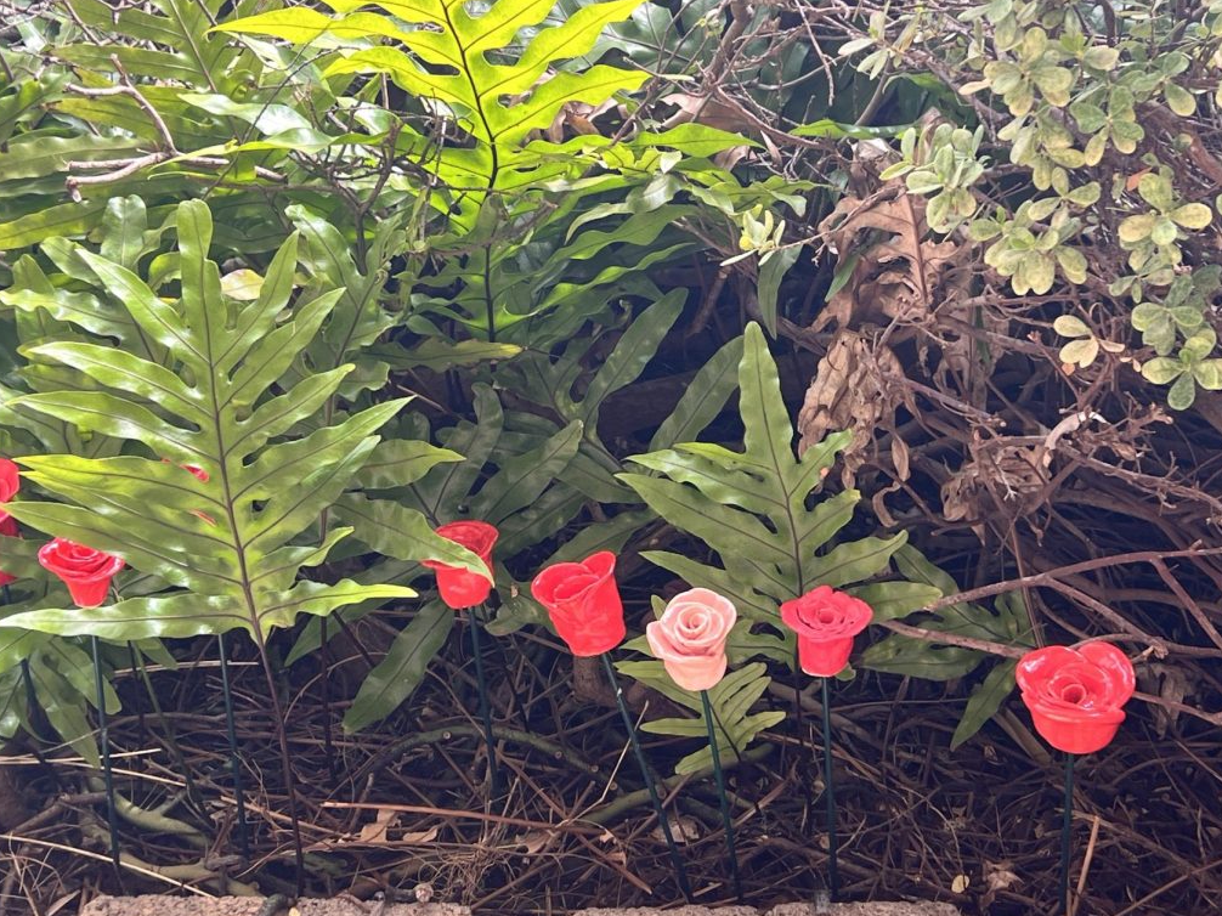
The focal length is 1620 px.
[request] would the pink ceramic rose located at (694, 638) be more than 0.15m across
Answer yes or no.
[reply] no
[request] would the red ceramic rose located at (1076, 694) be more than 0.1m across
Answer yes or no.
[reply] no
[request] would the green fern leaf located at (767, 515) be more than 0.1m across
Answer yes or no.
[reply] yes
[request] would the green metal stake located at (650, 782) be more than 0.02m across
Answer yes or no.
[reply] no
[request] Could you tell me how far apart the plant stem located at (283, 763) and the red ceramic rose located at (1076, 694) really are (m)? Reply in plain English.
[reply] That's roughly 0.59m.
[request] Distance from camera: which is greater, the red ceramic rose located at (1076, 694) or the green fern leaf located at (767, 515)? Reply in plain English.
[reply] Probably the green fern leaf.
